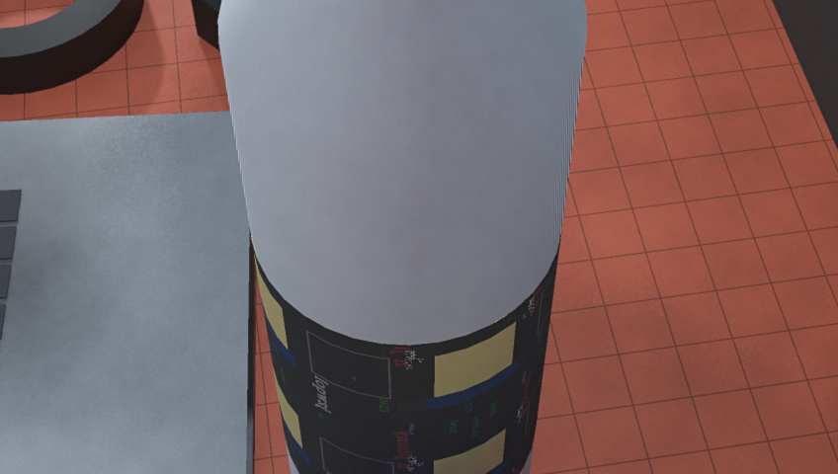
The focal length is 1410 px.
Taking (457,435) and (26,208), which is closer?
(457,435)

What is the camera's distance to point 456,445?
0.423 metres

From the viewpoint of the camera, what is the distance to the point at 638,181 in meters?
0.603

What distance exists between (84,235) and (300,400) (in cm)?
18.5

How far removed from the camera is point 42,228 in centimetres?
57.3

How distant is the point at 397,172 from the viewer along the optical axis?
31.4cm

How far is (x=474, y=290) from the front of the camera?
35.9 centimetres

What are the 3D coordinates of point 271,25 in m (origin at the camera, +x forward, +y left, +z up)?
(0.311, 0.033, 0.047)

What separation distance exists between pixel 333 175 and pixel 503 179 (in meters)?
0.040

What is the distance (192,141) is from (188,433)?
5.53 inches

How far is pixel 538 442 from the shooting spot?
20.81 inches

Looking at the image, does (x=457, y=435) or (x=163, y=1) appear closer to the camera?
(x=457, y=435)

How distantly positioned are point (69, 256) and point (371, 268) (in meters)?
0.254

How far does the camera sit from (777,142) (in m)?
0.616

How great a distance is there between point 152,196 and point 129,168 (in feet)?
0.061

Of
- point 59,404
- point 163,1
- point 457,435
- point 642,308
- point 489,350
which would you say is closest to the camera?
point 489,350

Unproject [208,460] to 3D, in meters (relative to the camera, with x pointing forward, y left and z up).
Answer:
(0.510, 0.076, -0.081)

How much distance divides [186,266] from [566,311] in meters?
0.153

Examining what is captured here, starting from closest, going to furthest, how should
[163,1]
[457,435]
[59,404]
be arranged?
[457,435], [59,404], [163,1]

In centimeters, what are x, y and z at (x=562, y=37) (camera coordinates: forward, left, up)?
(32.0, -3.3, 4.6)

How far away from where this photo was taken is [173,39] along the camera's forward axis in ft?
2.145

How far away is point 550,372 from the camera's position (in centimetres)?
54.7
